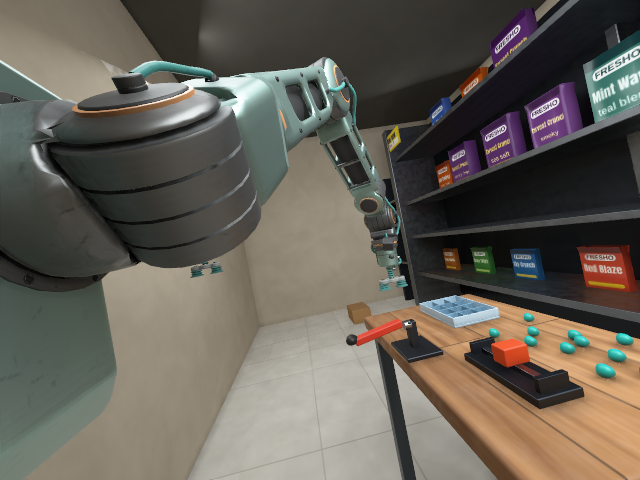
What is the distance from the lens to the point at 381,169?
4261mm

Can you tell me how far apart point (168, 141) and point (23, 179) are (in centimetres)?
7.2

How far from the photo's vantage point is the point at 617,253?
146.6cm

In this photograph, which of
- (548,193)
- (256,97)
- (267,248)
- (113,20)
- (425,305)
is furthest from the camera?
(267,248)

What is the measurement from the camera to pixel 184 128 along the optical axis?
0.136m

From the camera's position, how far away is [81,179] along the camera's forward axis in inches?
5.05

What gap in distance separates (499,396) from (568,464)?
0.469 ft

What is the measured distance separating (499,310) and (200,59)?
2.822 metres

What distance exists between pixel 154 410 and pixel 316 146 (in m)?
3.892

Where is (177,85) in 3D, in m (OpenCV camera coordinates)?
(-0.087, -0.095, 0.152)

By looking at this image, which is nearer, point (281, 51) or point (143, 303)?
point (143, 303)

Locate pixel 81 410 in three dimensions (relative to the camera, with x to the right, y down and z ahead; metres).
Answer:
(-0.170, 0.121, 0.176)

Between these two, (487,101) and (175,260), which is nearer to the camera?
(175,260)

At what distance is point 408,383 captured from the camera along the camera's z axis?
1819mm

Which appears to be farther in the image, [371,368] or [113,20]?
[371,368]

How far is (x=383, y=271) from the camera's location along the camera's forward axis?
4201mm

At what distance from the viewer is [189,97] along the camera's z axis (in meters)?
0.144

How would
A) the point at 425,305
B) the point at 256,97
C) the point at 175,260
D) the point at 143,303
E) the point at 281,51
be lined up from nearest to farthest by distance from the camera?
the point at 175,260 < the point at 256,97 < the point at 425,305 < the point at 143,303 < the point at 281,51

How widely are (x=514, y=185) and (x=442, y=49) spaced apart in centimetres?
164.2

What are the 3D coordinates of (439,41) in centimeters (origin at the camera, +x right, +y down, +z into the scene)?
(122.0, -202.6, 252.5)

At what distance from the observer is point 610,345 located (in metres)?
0.558

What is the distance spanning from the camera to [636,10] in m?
1.344

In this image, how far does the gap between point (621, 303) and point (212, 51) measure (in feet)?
10.855
